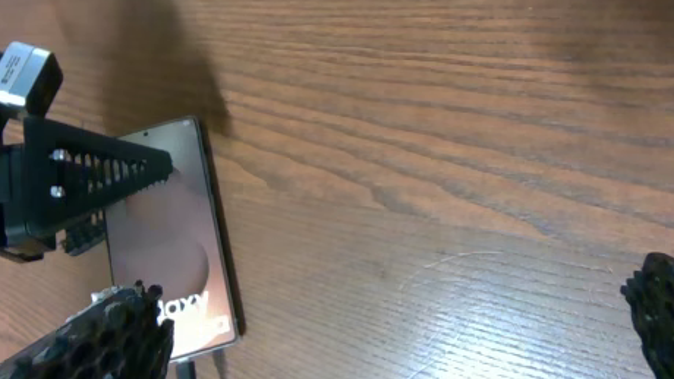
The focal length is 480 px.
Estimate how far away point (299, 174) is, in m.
0.306
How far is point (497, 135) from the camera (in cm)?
24.8
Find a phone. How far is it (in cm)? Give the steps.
Position in the image: (164, 229)
Edges: (149, 127), (183, 359)
Apparent size = √((183 − 149)² + (359 − 127)²) = 234 px
Real size ≈ 16.7 cm
Depth = focal length × real size / apparent size = 480 × 16.7 / 234 = 34.3 cm
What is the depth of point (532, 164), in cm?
23.9
